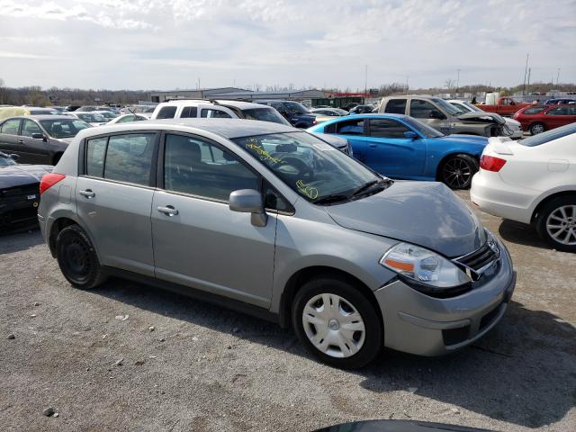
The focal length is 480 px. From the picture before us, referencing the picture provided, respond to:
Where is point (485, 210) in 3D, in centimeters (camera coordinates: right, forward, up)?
(249, 601, 7)

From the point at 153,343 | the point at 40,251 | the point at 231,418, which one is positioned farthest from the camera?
the point at 40,251

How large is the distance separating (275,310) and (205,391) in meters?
0.75

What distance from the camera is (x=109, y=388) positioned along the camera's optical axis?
3.20m

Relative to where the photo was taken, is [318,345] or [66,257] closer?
[318,345]

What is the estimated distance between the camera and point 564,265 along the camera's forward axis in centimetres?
514

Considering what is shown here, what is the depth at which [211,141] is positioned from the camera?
12.4ft

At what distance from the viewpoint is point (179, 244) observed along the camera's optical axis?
385cm

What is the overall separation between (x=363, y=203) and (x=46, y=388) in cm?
252

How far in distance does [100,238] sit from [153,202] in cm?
80

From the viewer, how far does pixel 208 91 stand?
193 ft

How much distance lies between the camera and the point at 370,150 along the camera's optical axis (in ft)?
31.7

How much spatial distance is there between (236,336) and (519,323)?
233 centimetres

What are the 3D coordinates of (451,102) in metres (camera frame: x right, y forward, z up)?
(5.70, 16.62, 3.97)

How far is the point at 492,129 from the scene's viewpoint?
12.0 m

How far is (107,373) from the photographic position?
3.37 metres

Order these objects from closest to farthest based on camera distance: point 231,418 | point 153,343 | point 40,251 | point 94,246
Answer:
point 231,418
point 153,343
point 94,246
point 40,251

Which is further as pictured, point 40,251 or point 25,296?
point 40,251

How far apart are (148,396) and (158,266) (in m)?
1.22

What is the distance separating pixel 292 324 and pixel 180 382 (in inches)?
34.4

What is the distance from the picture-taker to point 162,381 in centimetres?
326

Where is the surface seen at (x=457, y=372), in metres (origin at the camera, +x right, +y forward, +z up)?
(1.17, 3.28, -1.08)

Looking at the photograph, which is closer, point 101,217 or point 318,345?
point 318,345
